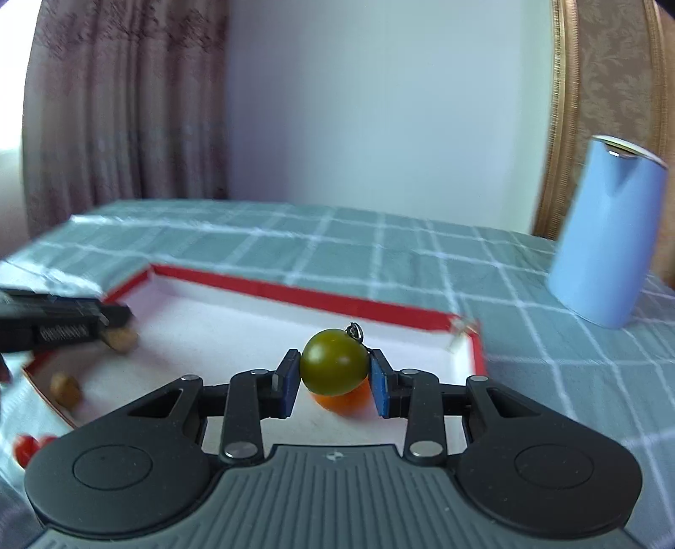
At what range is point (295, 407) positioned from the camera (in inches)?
7.92

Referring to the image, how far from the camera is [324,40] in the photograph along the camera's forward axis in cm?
88.4

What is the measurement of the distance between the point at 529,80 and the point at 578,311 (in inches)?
31.23

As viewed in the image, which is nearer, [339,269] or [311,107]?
[339,269]

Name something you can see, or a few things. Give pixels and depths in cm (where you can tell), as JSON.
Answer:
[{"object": "orange", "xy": [338, 398]}, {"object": "red tray", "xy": [295, 295], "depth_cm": 27.4}, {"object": "green tomato", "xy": [334, 362], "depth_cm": 12.6}]

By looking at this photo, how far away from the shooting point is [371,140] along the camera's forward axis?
39.33 inches

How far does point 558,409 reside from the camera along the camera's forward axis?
193 millimetres

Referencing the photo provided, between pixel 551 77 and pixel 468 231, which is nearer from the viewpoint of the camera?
pixel 468 231

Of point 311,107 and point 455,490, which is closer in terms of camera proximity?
point 455,490

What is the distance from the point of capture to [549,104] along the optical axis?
0.68 m

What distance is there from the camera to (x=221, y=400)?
0.281ft

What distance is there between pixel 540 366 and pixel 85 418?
0.38 meters

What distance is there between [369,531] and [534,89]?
107.8cm

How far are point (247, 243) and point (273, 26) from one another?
1054 mm

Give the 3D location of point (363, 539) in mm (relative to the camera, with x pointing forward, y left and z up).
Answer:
(35, -4, -38)

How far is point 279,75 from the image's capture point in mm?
1007

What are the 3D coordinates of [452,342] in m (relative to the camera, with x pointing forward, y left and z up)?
(0.252, -0.099, -0.052)

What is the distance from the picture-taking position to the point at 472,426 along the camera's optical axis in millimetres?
73
